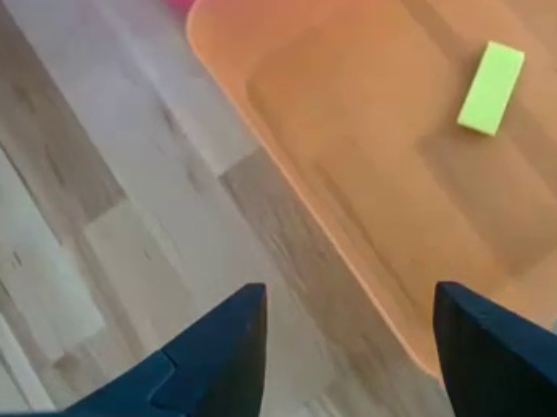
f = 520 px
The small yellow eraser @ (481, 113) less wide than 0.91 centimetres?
no
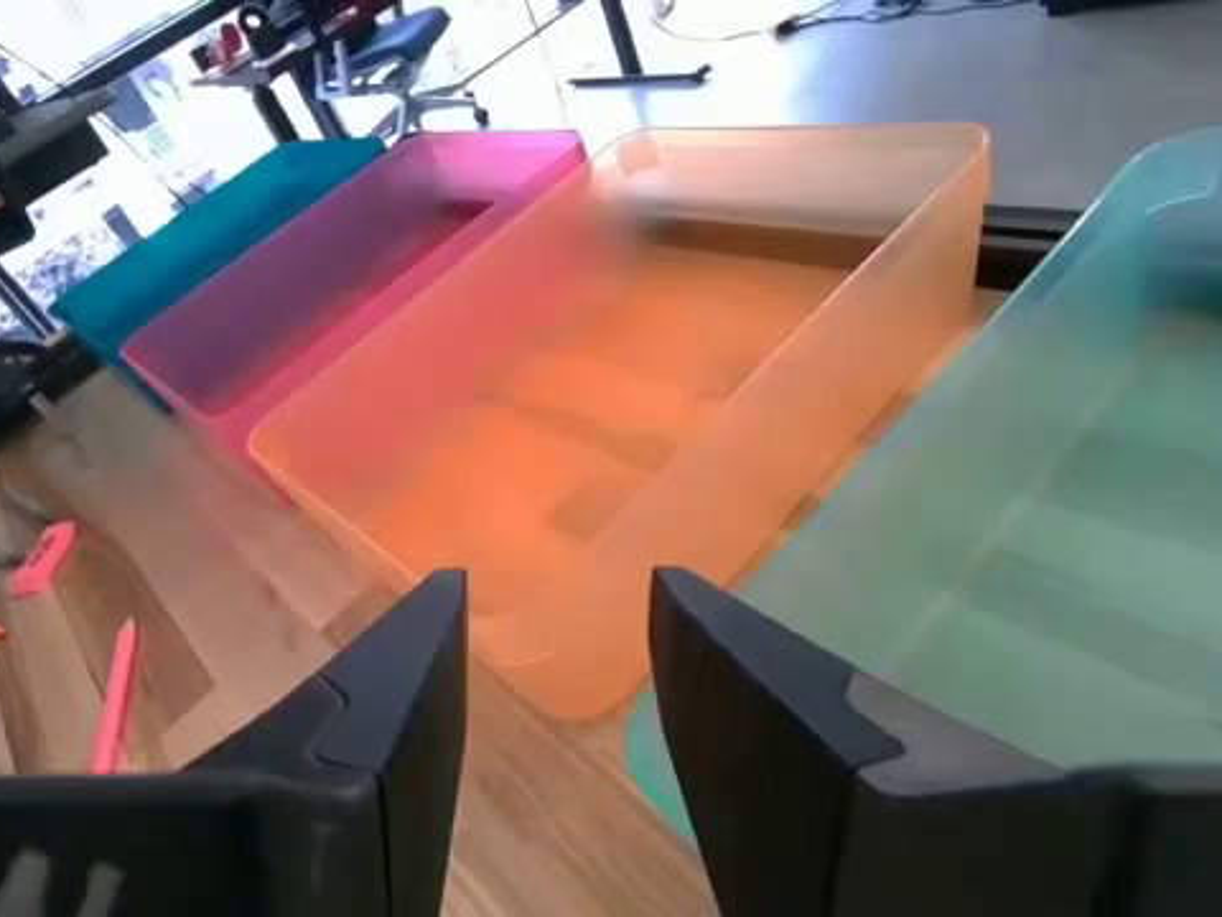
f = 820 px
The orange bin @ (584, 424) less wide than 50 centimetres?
yes
